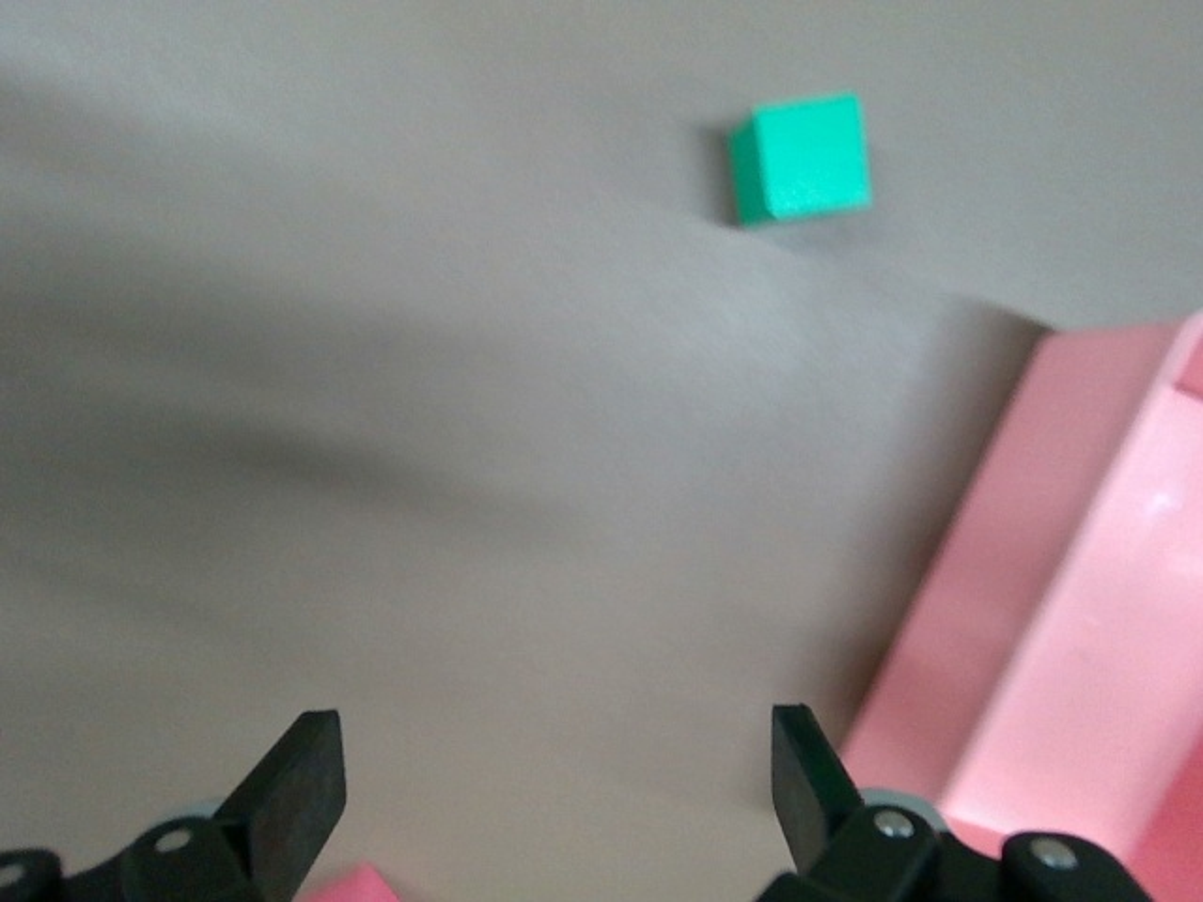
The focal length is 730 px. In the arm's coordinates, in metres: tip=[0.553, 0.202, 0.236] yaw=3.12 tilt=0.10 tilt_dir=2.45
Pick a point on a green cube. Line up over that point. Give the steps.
Green cube: pixel (799, 155)
Going straight down, the gripper lands at: (547, 487)
Offset right in the image ≈ 0.118 m
Offset up in the image ≈ 0.163 m
Image right, in the arm's axes = (cos(yaw), sin(yaw)) = (cos(3.12), sin(3.12)) = (-1.000, 0.022)
Image up, in the arm's axes = (-sin(yaw), cos(yaw)) = (-0.022, -1.000)
Move = offset right × image right + offset up × image up = 0.118 × (-1.000, 0.022) + 0.163 × (-0.022, -1.000) = (-0.122, -0.160) m
Target = tip + move = (0.553, 0.202) + (-0.122, -0.160) = (0.431, 0.042) m
Distance to move = √((-0.122)² + (-0.160)²) = 0.201 m
Lined up before the move (within 0.02 m)? 0.201 ≥ 0.02, so no
